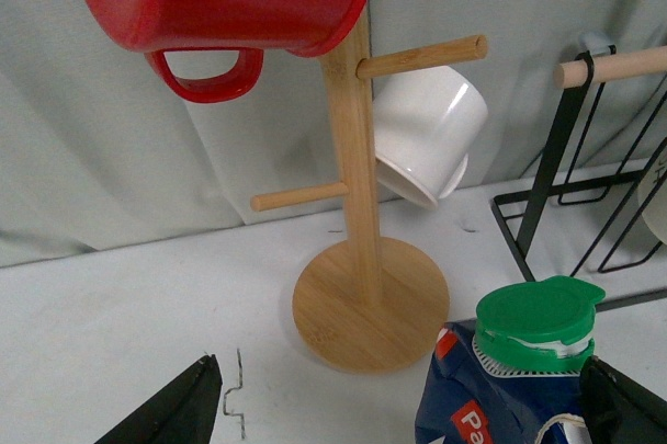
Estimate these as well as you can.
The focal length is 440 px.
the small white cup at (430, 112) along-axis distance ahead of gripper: 18 centimetres
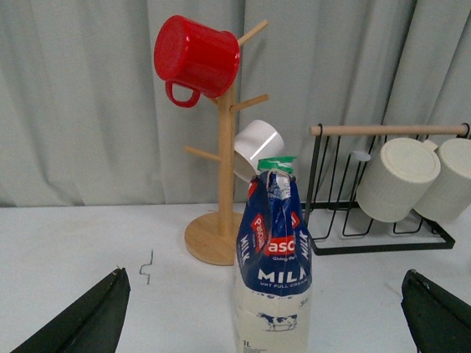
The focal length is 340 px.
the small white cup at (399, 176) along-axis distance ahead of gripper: 29 centimetres
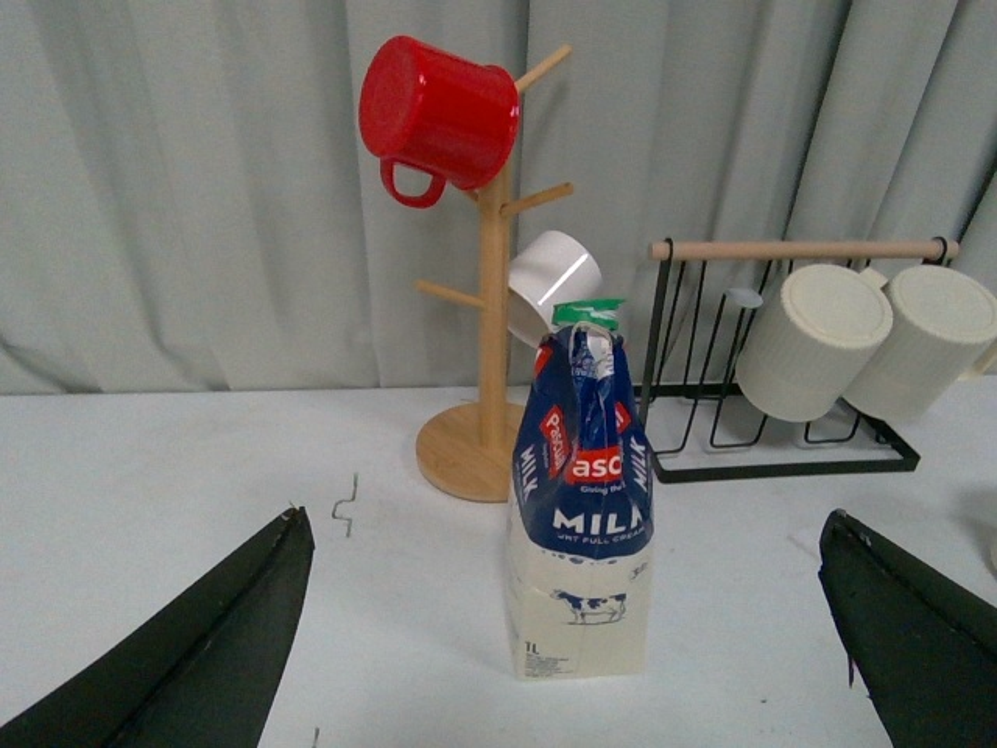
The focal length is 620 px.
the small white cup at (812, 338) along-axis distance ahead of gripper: 29 centimetres
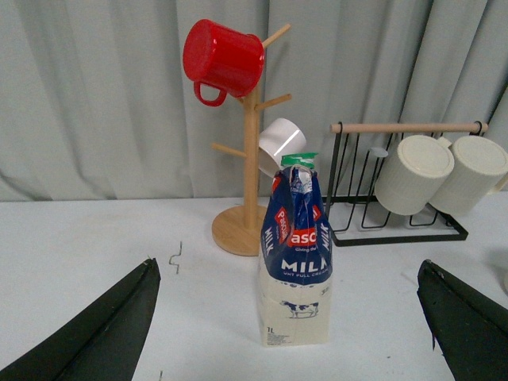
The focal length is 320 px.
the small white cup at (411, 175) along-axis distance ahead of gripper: 29 centimetres
